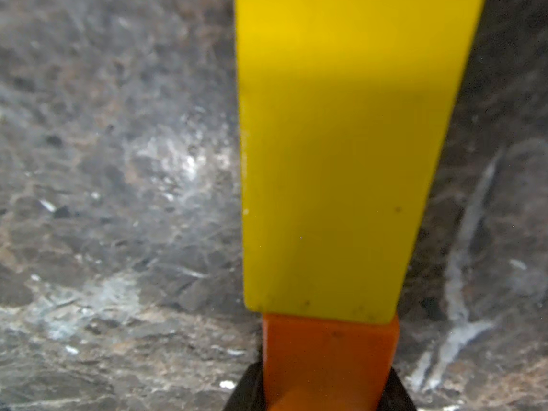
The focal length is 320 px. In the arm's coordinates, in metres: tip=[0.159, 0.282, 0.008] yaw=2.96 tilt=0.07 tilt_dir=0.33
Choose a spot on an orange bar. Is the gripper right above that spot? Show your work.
Orange bar: pixel (326, 359)
Spot straight below the gripper: (319, 372)
Gap right in the image ≈ 0.003 m
Gap up in the image ≈ 0.025 m
Image right, in the arm's axes = (cos(yaw), sin(yaw)) = (cos(2.96), sin(2.96)) = (-0.984, 0.181)
Image up, in the arm's axes = (-sin(yaw), cos(yaw)) = (-0.181, -0.984)
Move = gap right × image right + gap up × image up = 0.003 × (-0.984, 0.181) + 0.025 × (-0.181, -0.984) = (-0.007, -0.024) m
Target = tip + move = (0.159, 0.282) + (-0.007, -0.024) = (0.152, 0.258) m
Length of the move = √((-0.007)² + (-0.024)²) = 0.025 m
Lined up (within 0.02 m)? 0.025 ≥ 0.02, so no
